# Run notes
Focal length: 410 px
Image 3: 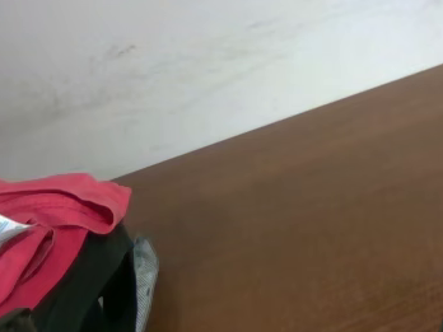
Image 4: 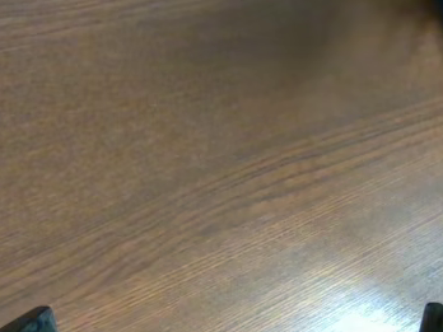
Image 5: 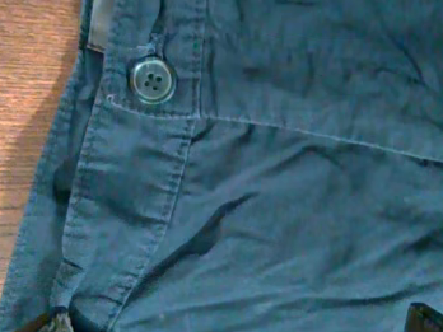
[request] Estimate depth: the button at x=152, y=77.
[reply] 6.9 inches.
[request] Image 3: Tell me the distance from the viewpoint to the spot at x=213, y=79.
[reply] 23.6 inches.
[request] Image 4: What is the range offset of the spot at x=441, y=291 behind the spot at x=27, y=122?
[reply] 2.6 inches.
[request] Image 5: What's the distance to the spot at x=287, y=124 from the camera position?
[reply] 7.6 inches.
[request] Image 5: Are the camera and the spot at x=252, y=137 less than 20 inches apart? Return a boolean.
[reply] True
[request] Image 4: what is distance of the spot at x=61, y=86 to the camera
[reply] 11.4 inches.
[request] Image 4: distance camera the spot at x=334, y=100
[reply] 14.1 inches.
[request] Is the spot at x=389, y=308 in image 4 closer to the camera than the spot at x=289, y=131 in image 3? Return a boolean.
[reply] True
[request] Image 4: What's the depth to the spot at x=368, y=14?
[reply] 15.7 inches.
